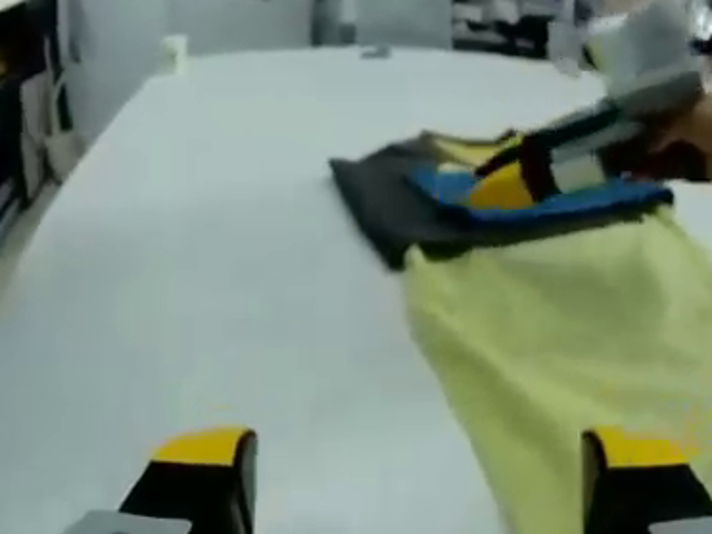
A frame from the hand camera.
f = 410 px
which nearer the big white bench seen at (x=200, y=275) or the pale yellow cloth seen at (x=601, y=352): pale yellow cloth
closer one (the point at (x=202, y=340), the point at (x=73, y=193)): point at (x=202, y=340)
viewer distance to the point at (x=636, y=104) (cm): 20
the point at (x=118, y=162) depth (cm): 43
the point at (x=494, y=10) farther than the point at (x=283, y=93) by (cm): 149
range to the point at (x=574, y=137) (cm): 24
